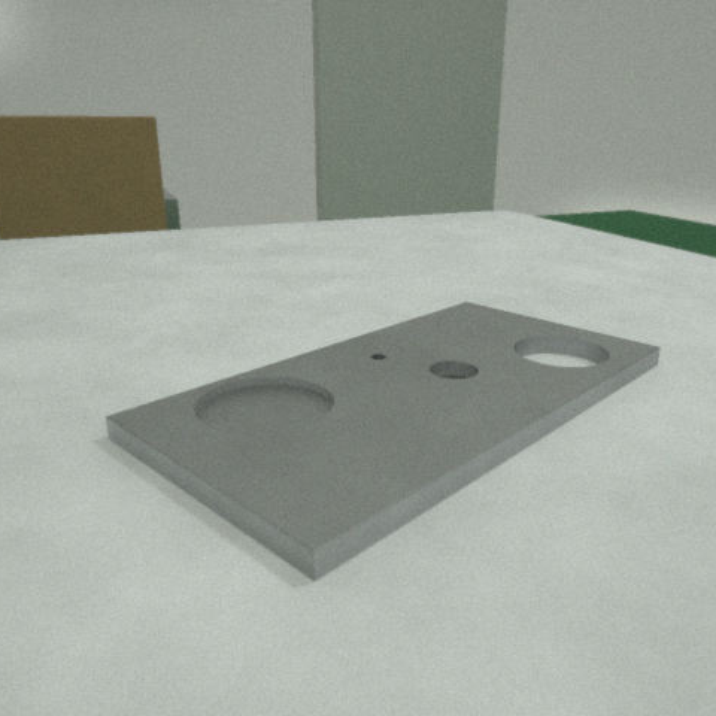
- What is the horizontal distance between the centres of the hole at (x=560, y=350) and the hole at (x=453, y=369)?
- 0.055 m
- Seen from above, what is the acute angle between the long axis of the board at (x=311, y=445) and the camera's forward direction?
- 45 deg
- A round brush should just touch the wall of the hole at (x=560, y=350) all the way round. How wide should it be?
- 0.040 m
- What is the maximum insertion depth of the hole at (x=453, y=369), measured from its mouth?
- 0.006 m
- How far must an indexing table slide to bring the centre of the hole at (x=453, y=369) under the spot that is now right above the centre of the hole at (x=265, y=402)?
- 0.079 m
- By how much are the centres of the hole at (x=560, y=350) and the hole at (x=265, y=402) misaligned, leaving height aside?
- 0.134 m
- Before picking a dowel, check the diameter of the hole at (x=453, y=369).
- 0.020 m
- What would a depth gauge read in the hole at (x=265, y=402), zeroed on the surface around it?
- 0.003 m
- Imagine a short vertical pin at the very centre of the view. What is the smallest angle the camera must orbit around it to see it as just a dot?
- 70 deg
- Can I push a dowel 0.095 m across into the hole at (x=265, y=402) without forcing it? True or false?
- False
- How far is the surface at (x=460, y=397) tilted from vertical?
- 90 deg
